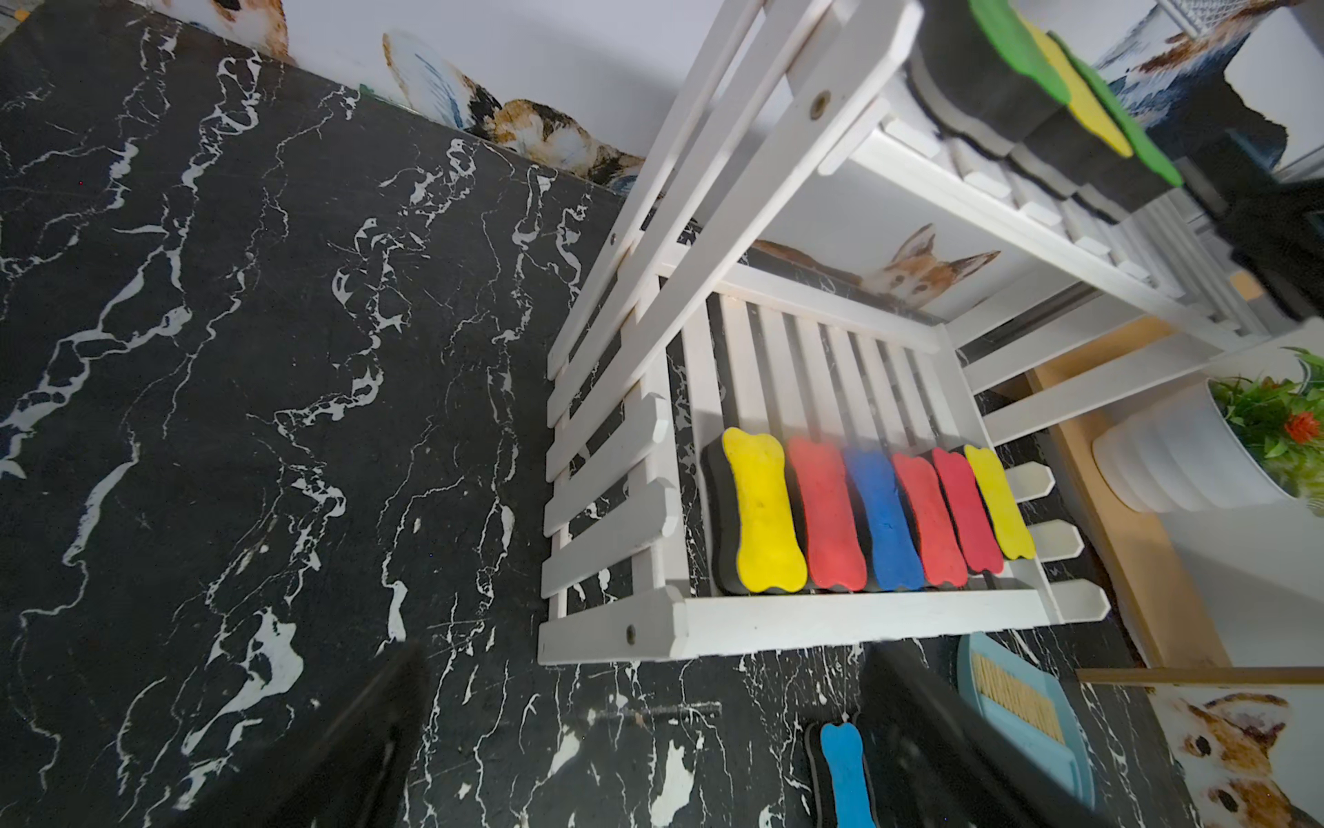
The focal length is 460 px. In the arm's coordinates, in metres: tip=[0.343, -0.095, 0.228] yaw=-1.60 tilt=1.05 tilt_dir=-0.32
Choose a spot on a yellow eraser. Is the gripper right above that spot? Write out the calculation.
Yellow eraser: pixel (990, 475)
Spot straight below the gripper: (477, 679)
Offset right in the image: about 0.287 m
Offset up in the image: about 0.111 m
Image right, in the arm's axes = (cos(yaw), sin(yaw)) = (cos(-1.60), sin(-1.60)) = (-0.029, -1.000)
Image up, in the arm's axes = (-sin(yaw), cos(yaw)) = (1.000, -0.029)
Move = offset right * image right + offset up * image up = 0.287 * (-0.029, -1.000) + 0.111 * (1.000, -0.029) = (0.103, -0.290) m
Goal = tip + move = (0.343, -0.095) + (0.103, -0.290) = (0.446, -0.385) m
Distance to move = sqrt(0.103^2 + (-0.290)^2) = 0.308 m
Lined up (within 0.02 m)? 0.308 >= 0.02, so no
